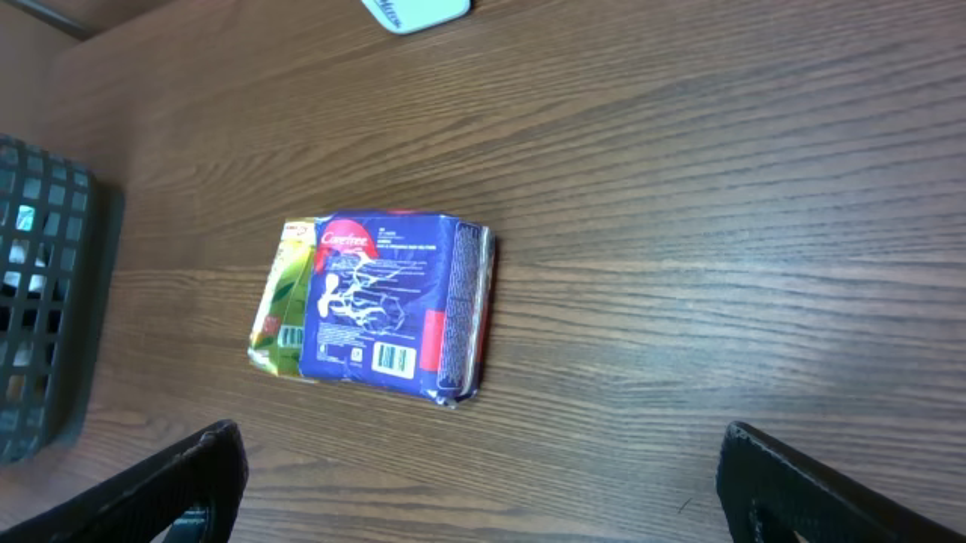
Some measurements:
range to the pale green packet at pixel column 276, row 338 from gripper tips	31.8 cm
L/R offset from the gripper to the purple packet at pixel column 403, row 263	left by 5.1 cm
forward gap from the jaw tips along the gripper's pointing direction to the purple packet at pixel column 403, row 263	22.5 cm
